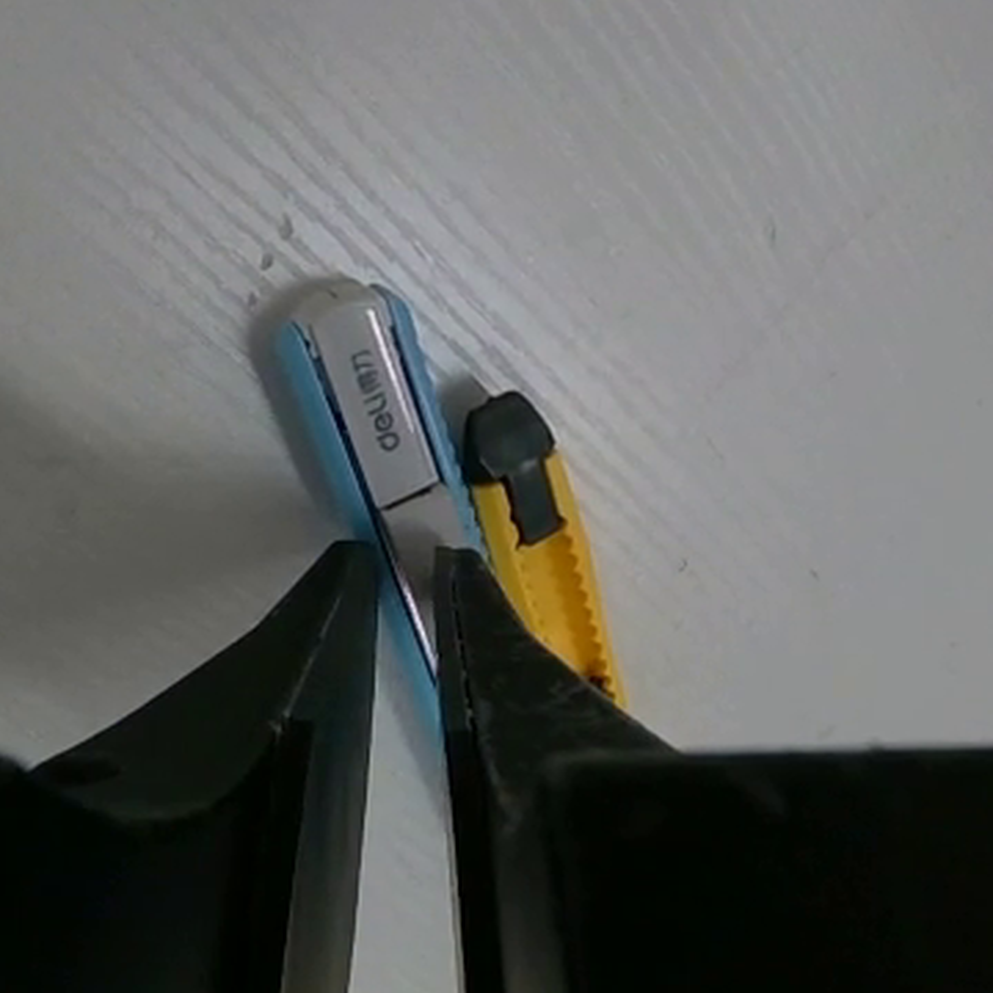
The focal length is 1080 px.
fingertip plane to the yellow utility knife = 8 mm.
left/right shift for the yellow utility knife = Right 18 mm.
